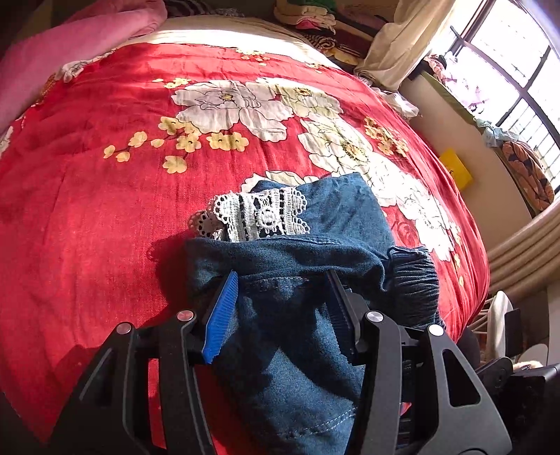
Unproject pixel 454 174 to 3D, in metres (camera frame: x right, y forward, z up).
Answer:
(1.147, 1.046, 0.319)

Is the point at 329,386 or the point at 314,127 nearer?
the point at 329,386

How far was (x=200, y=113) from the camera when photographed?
214mm

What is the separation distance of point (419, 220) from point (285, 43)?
850 mm

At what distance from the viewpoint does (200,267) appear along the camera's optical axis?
10.8 cm

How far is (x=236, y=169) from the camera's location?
7.56 inches

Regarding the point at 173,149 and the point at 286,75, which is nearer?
the point at 173,149

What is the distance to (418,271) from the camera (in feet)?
0.379

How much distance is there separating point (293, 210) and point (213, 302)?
0.267 feet

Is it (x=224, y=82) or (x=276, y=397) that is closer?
(x=276, y=397)

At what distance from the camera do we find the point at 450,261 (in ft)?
0.784

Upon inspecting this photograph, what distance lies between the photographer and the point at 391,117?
436mm

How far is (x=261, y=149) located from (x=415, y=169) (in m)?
0.274

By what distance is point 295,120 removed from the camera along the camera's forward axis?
0.876 ft

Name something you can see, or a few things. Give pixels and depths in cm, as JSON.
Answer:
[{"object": "red floral bedspread", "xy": [105, 210], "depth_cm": 13.1}, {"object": "pants", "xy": [298, 273], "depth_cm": 11.1}]

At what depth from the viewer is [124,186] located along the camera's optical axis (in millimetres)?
146

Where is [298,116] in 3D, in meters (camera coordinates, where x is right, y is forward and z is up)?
(0.027, 0.279, 0.151)
